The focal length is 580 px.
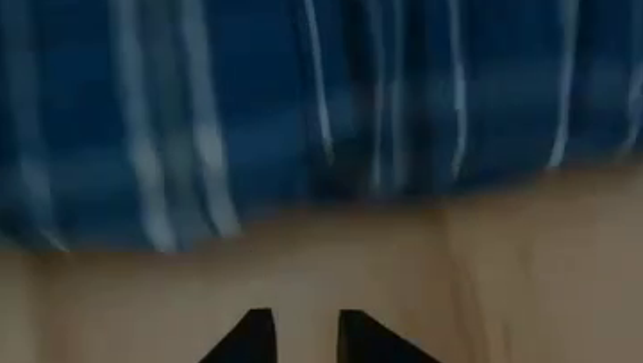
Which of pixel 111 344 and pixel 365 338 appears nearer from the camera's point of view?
pixel 365 338

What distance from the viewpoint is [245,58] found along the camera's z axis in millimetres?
157

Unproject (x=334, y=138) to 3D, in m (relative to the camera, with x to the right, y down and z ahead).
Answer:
(0.003, -0.011, 0.162)

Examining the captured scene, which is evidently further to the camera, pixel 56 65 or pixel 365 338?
pixel 56 65

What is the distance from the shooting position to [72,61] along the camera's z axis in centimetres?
15.4

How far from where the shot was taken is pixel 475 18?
0.540 feet

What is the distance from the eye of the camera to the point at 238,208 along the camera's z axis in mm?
160

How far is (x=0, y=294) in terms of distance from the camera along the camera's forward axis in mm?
175

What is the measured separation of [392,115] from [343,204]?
34mm

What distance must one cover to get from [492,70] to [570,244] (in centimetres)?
5.8

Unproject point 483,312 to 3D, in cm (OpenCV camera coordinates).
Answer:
(4.7, 3.9, 17.5)

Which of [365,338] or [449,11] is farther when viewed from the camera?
[449,11]

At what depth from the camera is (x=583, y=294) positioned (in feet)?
0.58

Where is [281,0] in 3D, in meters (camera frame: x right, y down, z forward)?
(-0.011, -0.048, 0.160)

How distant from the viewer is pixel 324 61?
16.1 centimetres

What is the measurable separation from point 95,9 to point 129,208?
55 millimetres

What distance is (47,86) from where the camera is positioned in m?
0.15

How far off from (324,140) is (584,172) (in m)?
0.08

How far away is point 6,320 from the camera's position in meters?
0.17
